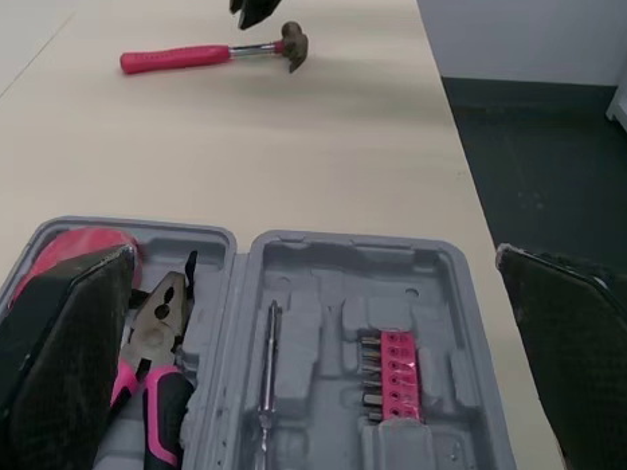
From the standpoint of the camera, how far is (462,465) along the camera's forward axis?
0.231 meters

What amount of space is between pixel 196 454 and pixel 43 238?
0.158 metres

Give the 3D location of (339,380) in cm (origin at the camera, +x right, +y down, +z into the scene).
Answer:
(1.2, 6.8, 25.4)

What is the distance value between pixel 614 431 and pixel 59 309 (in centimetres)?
7.4

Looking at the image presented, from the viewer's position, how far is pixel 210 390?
230 mm

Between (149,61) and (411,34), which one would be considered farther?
(411,34)

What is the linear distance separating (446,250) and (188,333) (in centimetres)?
14.4

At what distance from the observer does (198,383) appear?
0.773 ft

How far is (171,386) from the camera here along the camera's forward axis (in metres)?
0.230

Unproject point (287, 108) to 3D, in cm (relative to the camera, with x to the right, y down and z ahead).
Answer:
(-2.1, -10.5, 43.4)

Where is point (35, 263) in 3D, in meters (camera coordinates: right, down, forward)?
(-0.149, 0.016, 0.273)

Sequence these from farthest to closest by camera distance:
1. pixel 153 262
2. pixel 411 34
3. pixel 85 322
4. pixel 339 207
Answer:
pixel 411 34 > pixel 339 207 > pixel 153 262 > pixel 85 322

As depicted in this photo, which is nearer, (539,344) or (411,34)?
(539,344)

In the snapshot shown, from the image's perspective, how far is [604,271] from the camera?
79mm

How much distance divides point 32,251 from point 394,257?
0.655 feet

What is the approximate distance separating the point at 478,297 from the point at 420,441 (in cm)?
10.6

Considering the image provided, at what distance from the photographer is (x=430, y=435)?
0.223 m

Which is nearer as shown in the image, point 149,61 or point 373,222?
point 373,222

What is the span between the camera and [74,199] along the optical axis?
1.127ft

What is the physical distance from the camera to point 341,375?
254 millimetres

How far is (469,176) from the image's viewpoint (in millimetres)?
381

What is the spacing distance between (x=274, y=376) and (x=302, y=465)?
1.51 inches

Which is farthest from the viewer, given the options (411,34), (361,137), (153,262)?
(411,34)
